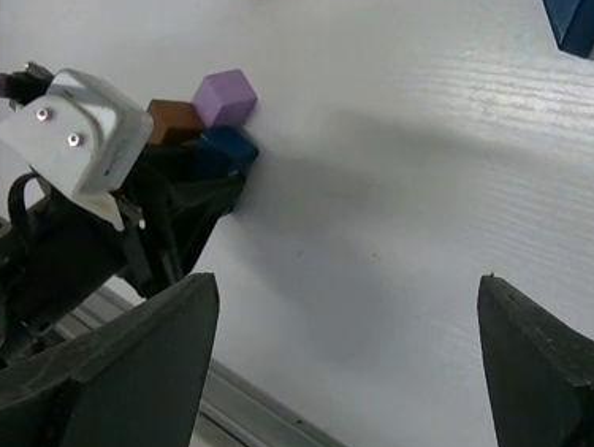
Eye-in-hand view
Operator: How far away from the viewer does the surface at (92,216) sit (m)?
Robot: 0.323 meters
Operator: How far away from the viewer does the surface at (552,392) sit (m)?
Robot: 0.085 meters
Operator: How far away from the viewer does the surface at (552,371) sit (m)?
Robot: 0.085 meters
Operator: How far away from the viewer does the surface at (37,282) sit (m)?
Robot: 0.321 meters
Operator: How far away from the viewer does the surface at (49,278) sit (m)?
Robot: 0.323 meters
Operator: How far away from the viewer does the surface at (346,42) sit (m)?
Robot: 0.366 meters
